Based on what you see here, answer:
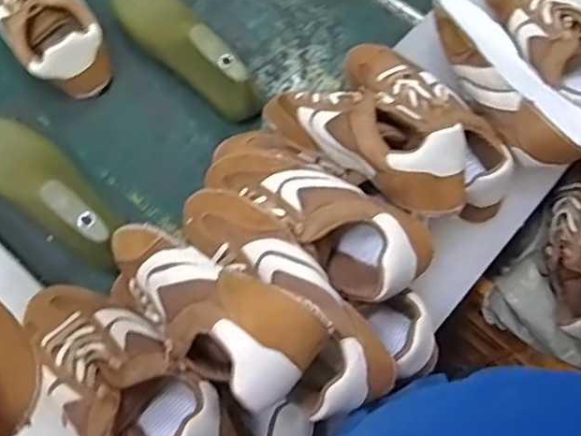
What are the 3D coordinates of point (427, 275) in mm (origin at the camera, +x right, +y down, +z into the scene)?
(141, 59, 616)

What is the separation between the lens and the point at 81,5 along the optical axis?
735mm

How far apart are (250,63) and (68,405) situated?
463 mm

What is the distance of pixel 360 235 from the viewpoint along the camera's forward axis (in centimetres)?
57.5

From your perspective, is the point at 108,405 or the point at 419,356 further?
the point at 419,356

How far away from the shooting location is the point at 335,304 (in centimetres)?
48.7

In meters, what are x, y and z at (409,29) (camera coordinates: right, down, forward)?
(0.154, -0.245, 0.774)

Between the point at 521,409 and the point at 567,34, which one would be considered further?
the point at 567,34

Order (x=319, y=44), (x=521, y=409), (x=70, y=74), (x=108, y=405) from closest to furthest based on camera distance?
(x=521, y=409)
(x=108, y=405)
(x=70, y=74)
(x=319, y=44)

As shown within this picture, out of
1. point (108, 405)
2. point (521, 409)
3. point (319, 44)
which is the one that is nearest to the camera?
point (521, 409)

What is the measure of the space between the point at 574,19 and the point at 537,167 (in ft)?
0.594

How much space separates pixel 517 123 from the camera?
23.68 inches

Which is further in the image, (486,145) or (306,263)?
(486,145)

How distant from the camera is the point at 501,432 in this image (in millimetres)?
268

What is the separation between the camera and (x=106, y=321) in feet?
1.709

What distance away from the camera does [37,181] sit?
2.084 feet

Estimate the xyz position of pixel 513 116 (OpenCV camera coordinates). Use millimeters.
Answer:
(225, -103, 604)

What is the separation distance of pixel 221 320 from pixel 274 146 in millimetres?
270

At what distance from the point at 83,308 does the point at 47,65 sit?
0.313 metres

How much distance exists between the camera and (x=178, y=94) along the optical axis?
74.7cm

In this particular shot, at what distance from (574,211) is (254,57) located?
434 mm

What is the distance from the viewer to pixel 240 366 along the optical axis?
40.0 centimetres

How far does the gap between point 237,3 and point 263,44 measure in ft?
0.236
